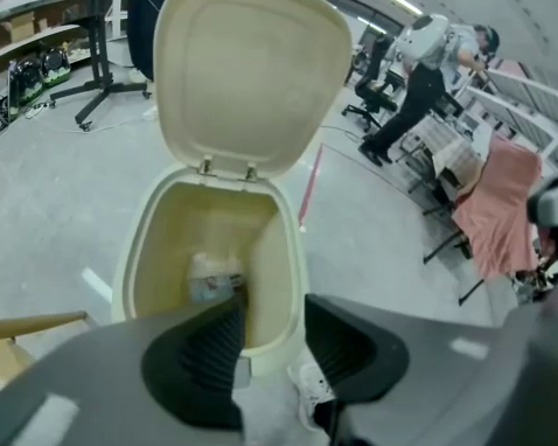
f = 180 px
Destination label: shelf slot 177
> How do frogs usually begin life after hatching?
Most frogs hatch from eggs as tadpoles that live in water.
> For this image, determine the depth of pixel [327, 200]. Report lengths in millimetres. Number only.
928
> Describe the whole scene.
An open cream-colored bin with a hinged lid stands on a pale grey floor, with dark gripper fingers in front of it. Behind it is a workspace with chairs, shelves and a pink cloth draped over something. A person in dark trousers is leaning forward at the upper right.
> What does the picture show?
A gripper is positioned in front of an open cream bin in a workspace, with a person in the background.
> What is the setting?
An indoor workspace with a pale grey floor
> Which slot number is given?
Slot 177
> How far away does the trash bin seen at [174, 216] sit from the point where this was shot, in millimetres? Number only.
269
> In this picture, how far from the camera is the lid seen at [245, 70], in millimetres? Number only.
130
